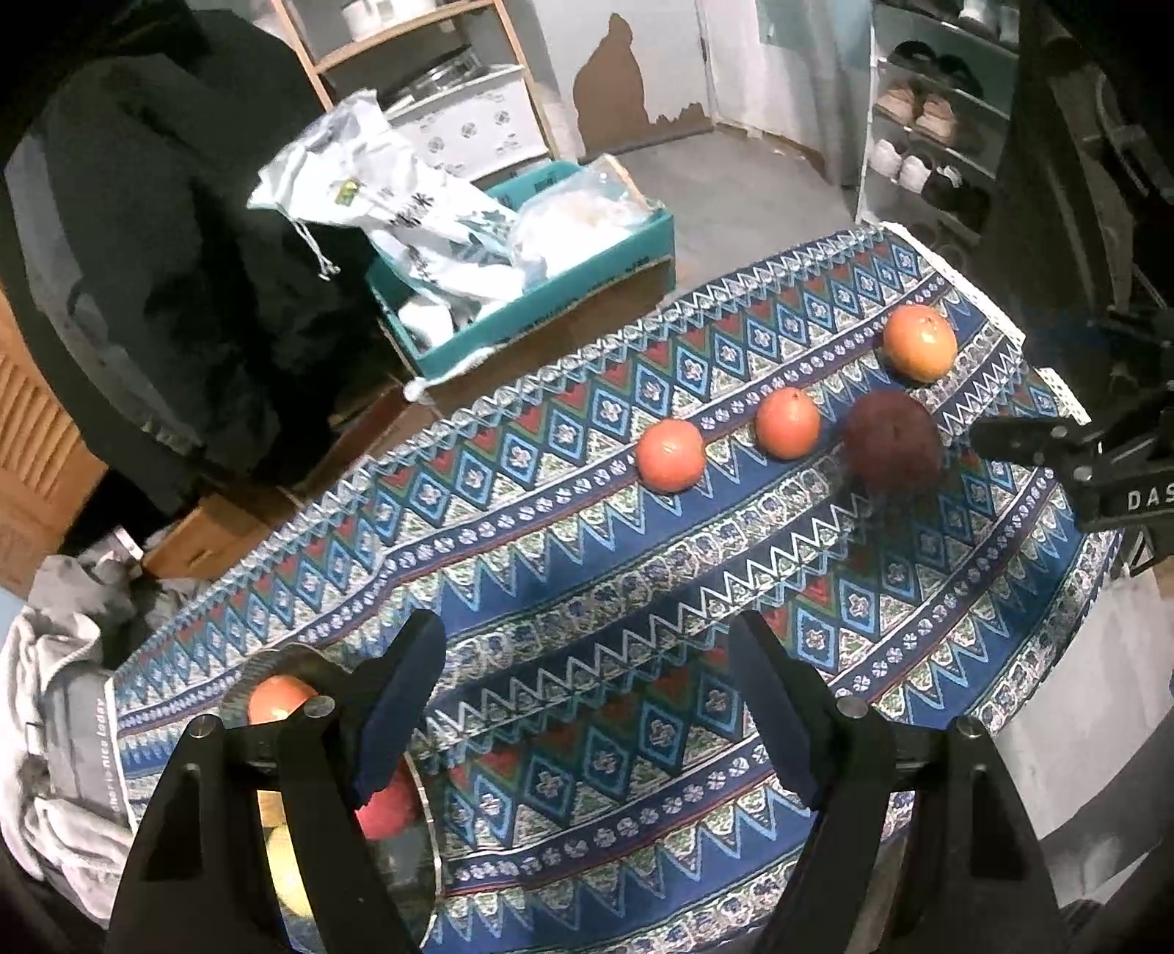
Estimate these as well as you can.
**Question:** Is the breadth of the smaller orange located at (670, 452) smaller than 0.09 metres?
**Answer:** Yes

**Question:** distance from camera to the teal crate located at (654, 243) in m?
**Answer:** Approx. 0.465 metres

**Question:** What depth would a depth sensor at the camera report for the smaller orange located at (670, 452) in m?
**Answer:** Approx. 0.264 metres

